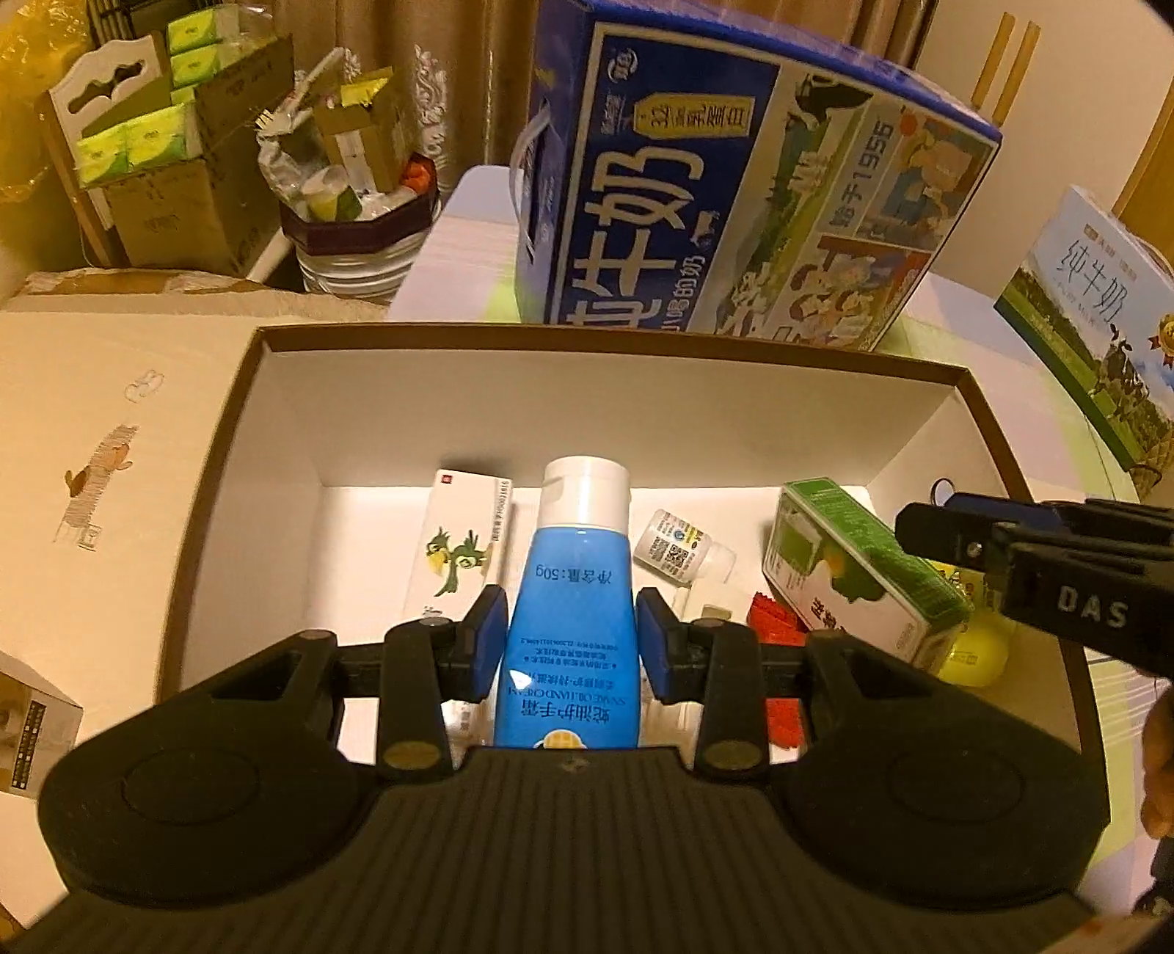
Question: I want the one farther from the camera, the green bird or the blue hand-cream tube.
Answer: green bird

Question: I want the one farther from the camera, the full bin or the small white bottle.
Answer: full bin

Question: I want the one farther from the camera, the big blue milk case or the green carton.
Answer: big blue milk case

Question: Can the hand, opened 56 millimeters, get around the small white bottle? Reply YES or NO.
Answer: YES

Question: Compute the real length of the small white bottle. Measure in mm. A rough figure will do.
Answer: 47

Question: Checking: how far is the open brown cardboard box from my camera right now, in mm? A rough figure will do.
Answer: 208

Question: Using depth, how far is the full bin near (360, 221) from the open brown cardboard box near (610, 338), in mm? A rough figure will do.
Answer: 784

